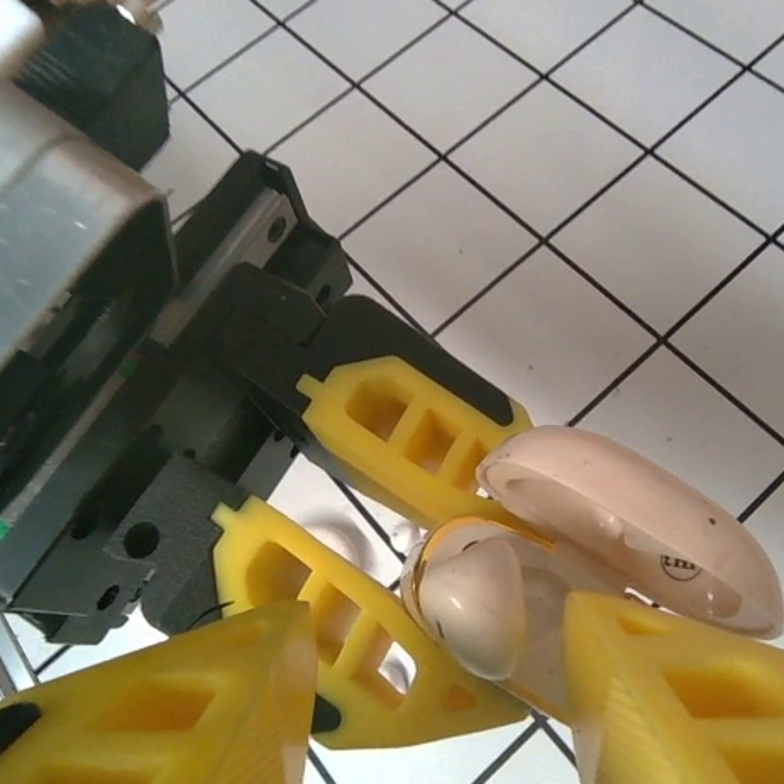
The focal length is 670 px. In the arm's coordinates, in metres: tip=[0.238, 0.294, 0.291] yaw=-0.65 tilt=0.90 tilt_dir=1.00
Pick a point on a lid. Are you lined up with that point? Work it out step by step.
Lid: pixel (574, 483)
Going straight down, the gripper lands at: (442, 636)
Gap right in the image ≈ 0.021 m
Gap up in the image ≈ 0.021 m
Image right, in the arm's axes = (cos(yaw), sin(yaw)) = (cos(-0.65), sin(-0.65)) = (0.796, -0.605)
Image up, in the arm's axes = (-sin(yaw), cos(yaw)) = (0.605, 0.796)
Move = gap right × image right + gap up × image up = 0.021 × (0.796, -0.605) + 0.021 × (0.605, 0.796) = (0.029, 0.004) m
New position = tip + move = (0.238, 0.294) + (0.029, 0.004) = (0.267, 0.298) m
Distance to move = √(0.029² + 0.004²) = 0.029 m
Lined up (within 0.02 m)? 0.029 ≥ 0.02, so no
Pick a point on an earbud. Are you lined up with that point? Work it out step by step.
Earbud: pixel (468, 593)
Going straight down, the gripper lands at: (442, 636)
Gap right in the image ≈ 0.004 m
Gap up in the image ≈ 0.006 m
Image right, in the arm's axes = (cos(yaw), sin(yaw)) = (cos(-0.65), sin(-0.65)) = (0.796, -0.605)
Image up, in the arm's axes = (-sin(yaw), cos(yaw)) = (0.605, 0.796)
Move = gap right × image right + gap up × image up = 0.004 × (0.796, -0.605) + 0.006 × (0.605, 0.796) = (0.007, 0.002) m
New position = tip + move = (0.238, 0.294) + (0.007, 0.002) = (0.245, 0.296) m
Distance to move = √(0.007² + 0.002²) = 0.007 m
Lined up (within 0.02 m)? 0.007 < 0.02, so yes
